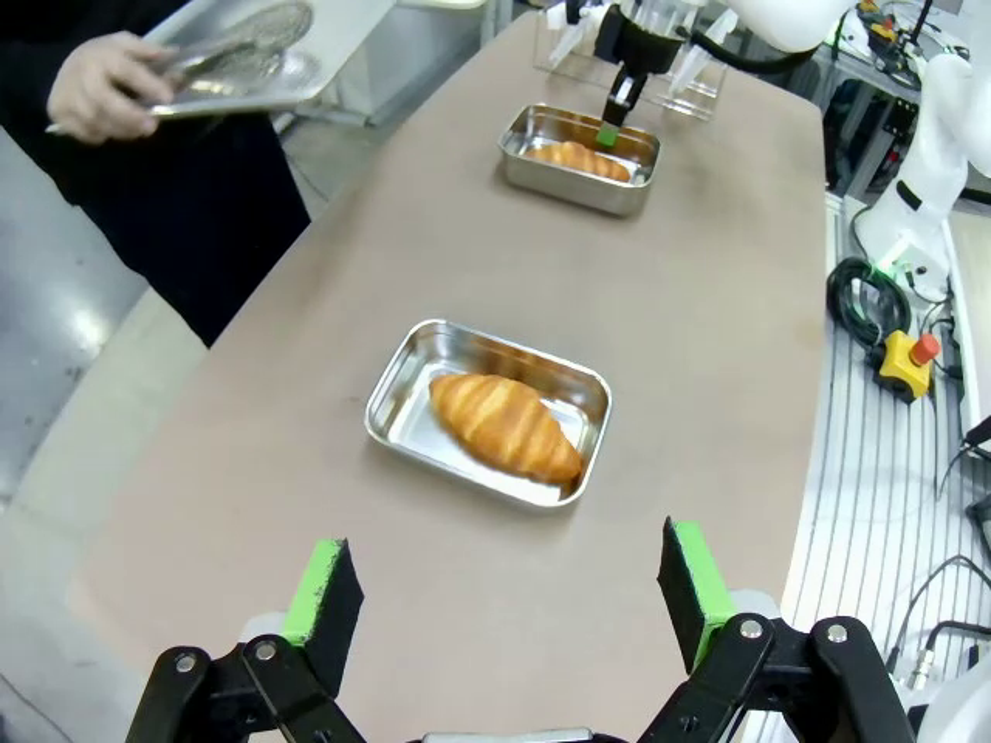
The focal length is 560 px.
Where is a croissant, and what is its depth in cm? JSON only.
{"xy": [497, 417], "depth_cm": 45.8}
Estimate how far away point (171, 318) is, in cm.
164.2
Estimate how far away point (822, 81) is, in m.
1.550
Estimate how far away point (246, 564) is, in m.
0.424
